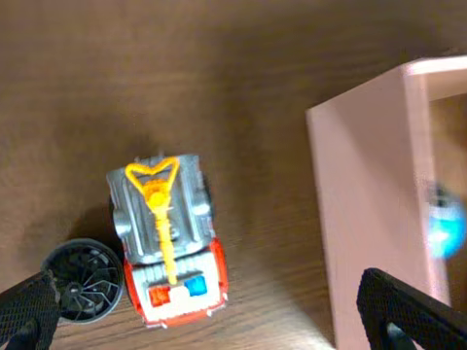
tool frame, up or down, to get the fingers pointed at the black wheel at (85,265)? down
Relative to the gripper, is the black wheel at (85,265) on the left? yes
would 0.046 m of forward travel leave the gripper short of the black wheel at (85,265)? yes
